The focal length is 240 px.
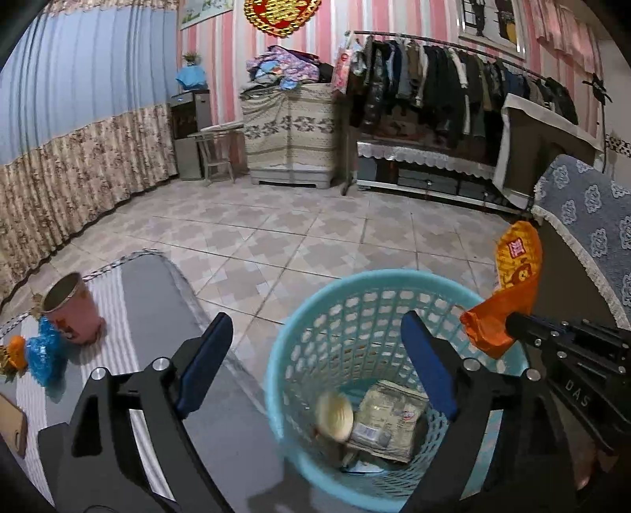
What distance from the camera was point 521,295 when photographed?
12.8cm

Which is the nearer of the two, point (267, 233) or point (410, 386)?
point (410, 386)

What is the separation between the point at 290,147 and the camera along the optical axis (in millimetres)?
1828

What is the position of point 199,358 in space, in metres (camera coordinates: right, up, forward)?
(-0.042, -0.039, 0.075)

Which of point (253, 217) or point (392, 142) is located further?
point (392, 142)

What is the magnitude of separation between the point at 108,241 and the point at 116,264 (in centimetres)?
162.5

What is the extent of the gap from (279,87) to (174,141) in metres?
1.533

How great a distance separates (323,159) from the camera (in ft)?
6.021

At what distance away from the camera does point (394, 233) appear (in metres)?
1.374

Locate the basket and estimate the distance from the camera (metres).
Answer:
[284, 347], 0.192 metres

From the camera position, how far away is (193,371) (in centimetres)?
6.8

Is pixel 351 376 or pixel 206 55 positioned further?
pixel 206 55

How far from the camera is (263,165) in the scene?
6.511 ft

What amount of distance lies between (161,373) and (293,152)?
1974 mm

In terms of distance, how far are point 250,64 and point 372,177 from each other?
145.9cm

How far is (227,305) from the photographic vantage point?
0.910 metres

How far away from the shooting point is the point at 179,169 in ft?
7.976

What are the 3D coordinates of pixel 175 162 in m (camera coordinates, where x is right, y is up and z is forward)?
(-1.687, 1.070, 2.455)
